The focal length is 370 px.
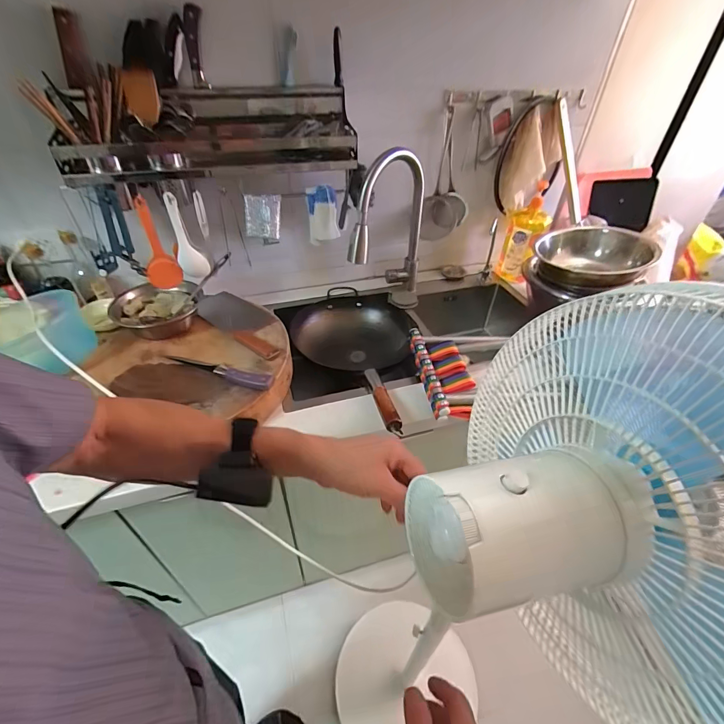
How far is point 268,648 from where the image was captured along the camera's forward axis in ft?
3.674

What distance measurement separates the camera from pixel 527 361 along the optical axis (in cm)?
44.9

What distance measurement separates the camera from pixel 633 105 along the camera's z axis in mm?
1366

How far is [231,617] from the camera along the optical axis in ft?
3.817

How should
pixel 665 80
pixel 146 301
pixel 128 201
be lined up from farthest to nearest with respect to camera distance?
pixel 665 80
pixel 146 301
pixel 128 201

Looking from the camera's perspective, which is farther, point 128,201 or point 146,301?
point 146,301

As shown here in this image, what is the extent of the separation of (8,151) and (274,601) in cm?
136.0

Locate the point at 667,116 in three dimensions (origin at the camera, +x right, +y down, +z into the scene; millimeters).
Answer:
(1162, -935, 1412)

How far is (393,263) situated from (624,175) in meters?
0.930

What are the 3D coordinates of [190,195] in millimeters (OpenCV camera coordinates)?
(-376, -364, 811)

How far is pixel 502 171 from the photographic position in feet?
3.543

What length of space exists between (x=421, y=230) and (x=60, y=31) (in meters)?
0.898

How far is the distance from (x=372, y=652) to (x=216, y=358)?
3.248 ft

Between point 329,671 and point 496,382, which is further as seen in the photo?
point 329,671

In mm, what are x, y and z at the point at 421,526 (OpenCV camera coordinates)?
(54, 150, 339)

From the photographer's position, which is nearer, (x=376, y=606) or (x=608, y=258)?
(x=608, y=258)

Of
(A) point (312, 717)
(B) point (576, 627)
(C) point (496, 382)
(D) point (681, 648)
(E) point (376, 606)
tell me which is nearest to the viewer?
(D) point (681, 648)

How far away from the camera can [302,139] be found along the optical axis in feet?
2.697

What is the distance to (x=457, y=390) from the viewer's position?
30.73 inches

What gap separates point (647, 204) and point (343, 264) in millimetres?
1115

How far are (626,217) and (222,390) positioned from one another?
1.526 metres

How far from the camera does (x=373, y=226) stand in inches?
45.51

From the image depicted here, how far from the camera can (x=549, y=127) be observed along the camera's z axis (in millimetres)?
1076
